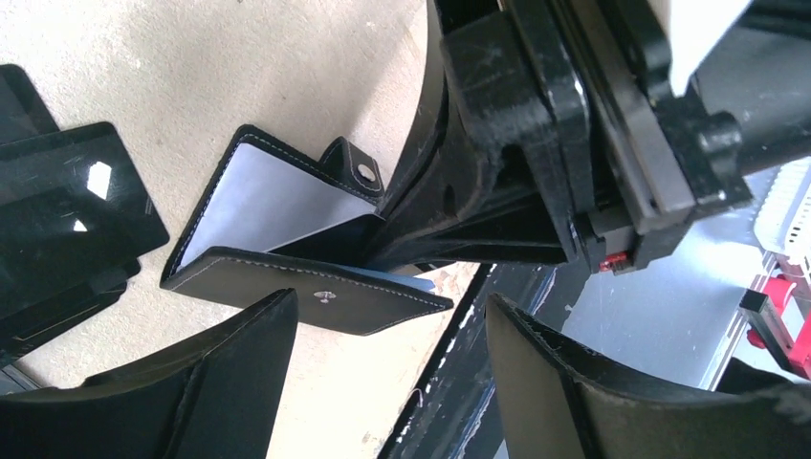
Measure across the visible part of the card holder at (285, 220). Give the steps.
True size ~ 8.9 cm
Opposite edges: (300, 318), (343, 138)
Size in pixels = sqrt((343 - 300)**2 + (318 - 138)**2) = 185 px
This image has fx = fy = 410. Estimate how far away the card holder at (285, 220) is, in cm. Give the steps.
Distance = focal length * true size / size in pixels = 410 * 8.9 / 185 = 19.7 cm
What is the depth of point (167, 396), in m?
0.067
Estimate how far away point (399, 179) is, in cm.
13.0
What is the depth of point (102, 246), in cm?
16.1
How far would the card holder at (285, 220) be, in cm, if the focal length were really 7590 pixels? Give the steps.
Distance = focal length * true size / size in pixels = 7590 * 8.9 / 185 = 365.1 cm
